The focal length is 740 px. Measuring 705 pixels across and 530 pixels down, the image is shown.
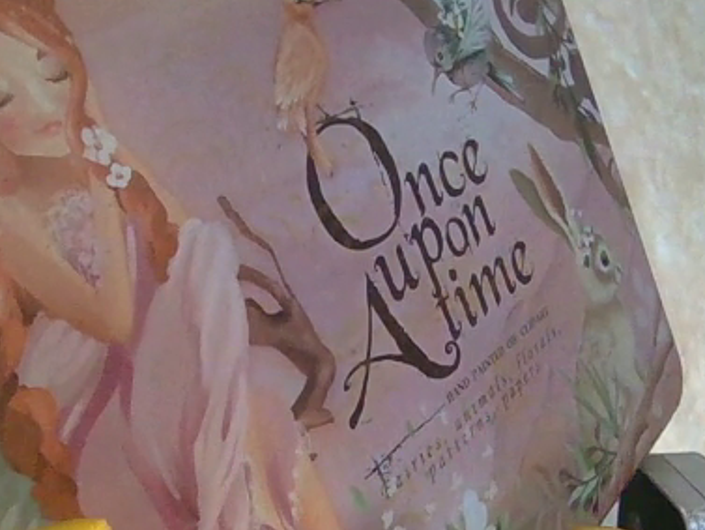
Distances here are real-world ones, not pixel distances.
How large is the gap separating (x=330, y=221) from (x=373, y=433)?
0.138 feet

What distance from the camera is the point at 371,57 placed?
157 mm

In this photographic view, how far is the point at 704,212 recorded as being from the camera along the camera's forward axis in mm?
501

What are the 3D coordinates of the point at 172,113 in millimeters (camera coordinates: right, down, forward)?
(-30, -25, 123)

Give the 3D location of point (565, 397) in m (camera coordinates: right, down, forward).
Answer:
(0.055, 0.034, 0.190)

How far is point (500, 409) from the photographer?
0.565 feet

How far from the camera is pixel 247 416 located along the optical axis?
124 mm

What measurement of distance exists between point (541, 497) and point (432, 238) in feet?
0.23

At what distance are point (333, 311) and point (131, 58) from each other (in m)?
0.06

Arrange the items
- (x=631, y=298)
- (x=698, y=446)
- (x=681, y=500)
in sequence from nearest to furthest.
(x=681, y=500) → (x=631, y=298) → (x=698, y=446)

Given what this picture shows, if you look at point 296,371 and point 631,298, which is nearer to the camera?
point 296,371

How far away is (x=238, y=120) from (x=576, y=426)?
4.68 inches

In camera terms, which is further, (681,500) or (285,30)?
(681,500)

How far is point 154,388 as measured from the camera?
0.370ft

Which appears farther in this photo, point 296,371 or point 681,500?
point 681,500

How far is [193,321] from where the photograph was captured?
119mm

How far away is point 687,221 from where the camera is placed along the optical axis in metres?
0.48

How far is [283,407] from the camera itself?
13.0 centimetres

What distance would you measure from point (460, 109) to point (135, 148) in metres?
0.08

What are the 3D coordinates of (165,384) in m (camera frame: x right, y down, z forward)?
(-0.029, 0.019, 0.114)

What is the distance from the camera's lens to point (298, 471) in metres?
0.13

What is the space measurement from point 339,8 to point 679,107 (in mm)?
413

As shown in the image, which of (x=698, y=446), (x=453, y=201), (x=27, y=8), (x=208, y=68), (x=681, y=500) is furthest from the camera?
(x=698, y=446)
